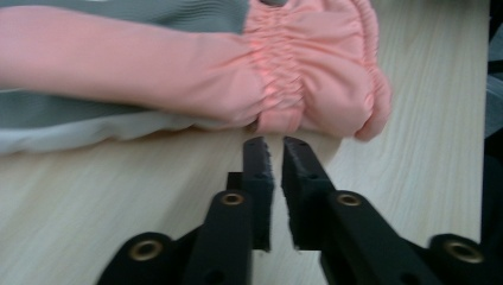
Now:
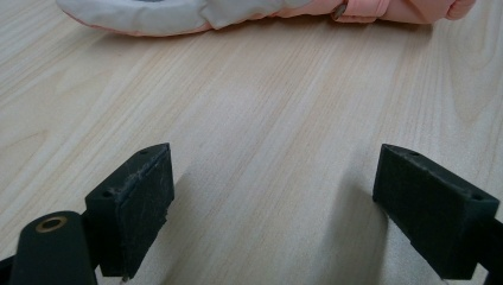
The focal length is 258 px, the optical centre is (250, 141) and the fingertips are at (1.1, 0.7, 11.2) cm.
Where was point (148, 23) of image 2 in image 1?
[34, 146]
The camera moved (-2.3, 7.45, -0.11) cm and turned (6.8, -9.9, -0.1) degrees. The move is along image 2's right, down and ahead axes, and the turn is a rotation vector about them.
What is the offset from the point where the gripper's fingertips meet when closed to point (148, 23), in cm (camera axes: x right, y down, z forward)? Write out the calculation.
In image 1: (34, 146)
Lens distortion: small
With the camera's turn undone = (34, 146) rotated by (-6.8, 9.9, 0.1) degrees = (99, 174)
Disparity in y = 174 - 23 = 151 px
Pixels from centre = 174 - 141 = 33 px
Depth = (focal length * move down - pixels from centre * move ahead) / disparity = (258 * 7.45 - 33 * (-0.11)) / 151 = (1922.1 - (-3.63)) / 151 = 1925.73 / 151 = 12.8 cm
Right of the camera = (x - centre x) * depth / focal length = (148 - 250) * 12.8 / 258 = -5.1 cm
Down from the camera = (y - centre y) * depth / focal length = (23 - 141) * 12.8 / 258 = -5.9 cm
From the fingertips = (right, down, depth) - fingertips = (-5.1, -5.9, 12.8) - (1.1, 0.7, 11.2) = (-6.2, -6.6, 1.6) cm
If I closed now, would that point be between the fingertips? no
